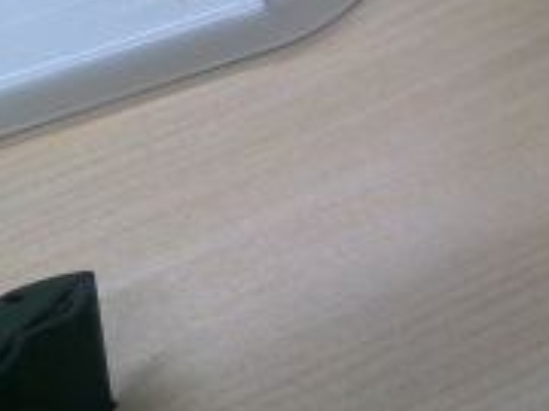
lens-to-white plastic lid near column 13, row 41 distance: 5.1 in
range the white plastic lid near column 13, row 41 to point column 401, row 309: 3.4 in
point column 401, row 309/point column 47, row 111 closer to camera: point column 401, row 309
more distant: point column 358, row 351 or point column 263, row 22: point column 263, row 22
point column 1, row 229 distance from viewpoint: 4.7 in
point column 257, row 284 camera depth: 4.3 in
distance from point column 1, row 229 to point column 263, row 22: 2.4 in
